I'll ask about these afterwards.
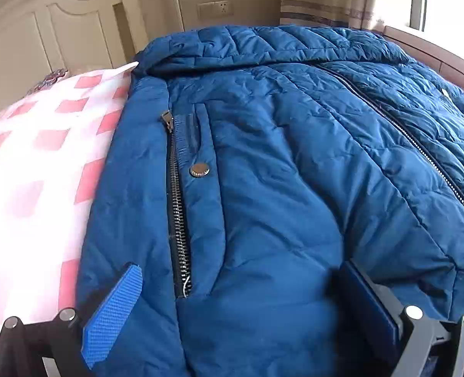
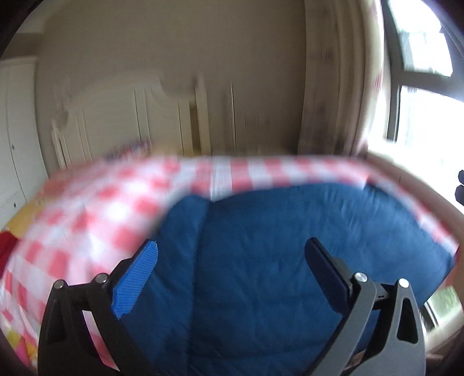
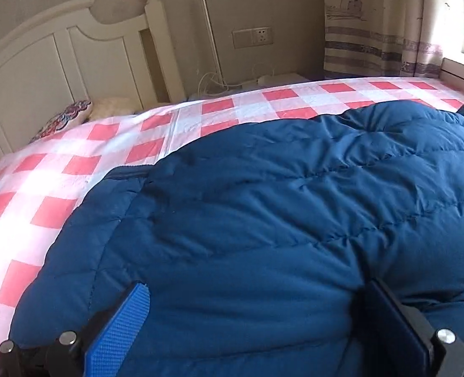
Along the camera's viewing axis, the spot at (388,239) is 4.2 in out.
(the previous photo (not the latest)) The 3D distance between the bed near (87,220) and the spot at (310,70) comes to 48.4 in.
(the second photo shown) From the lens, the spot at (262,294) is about 7.3 in away.
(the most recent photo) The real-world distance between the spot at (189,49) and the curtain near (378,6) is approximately 30.6 in.
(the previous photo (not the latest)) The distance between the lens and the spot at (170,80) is 39.6 in.
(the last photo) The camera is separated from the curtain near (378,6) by 22.9 in.
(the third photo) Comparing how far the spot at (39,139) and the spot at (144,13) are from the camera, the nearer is the spot at (39,139).
